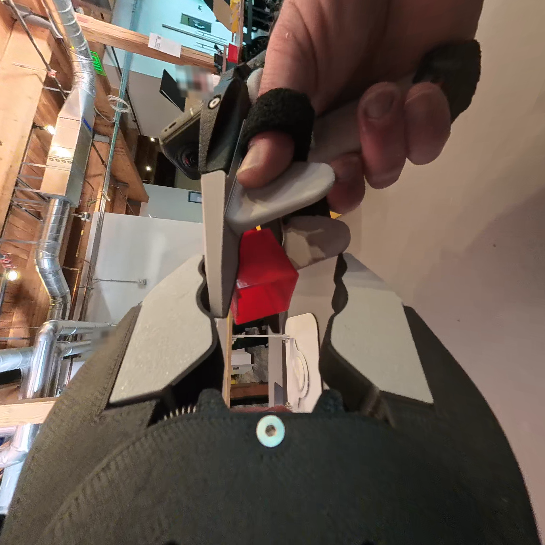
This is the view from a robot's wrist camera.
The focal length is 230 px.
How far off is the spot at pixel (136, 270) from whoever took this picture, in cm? 443.4 cm
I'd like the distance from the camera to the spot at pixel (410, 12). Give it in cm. 9.9 cm
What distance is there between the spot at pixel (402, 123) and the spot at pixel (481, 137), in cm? 11.8 cm
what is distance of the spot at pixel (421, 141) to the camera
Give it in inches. 4.4 in
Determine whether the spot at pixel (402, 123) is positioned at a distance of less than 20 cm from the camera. Yes
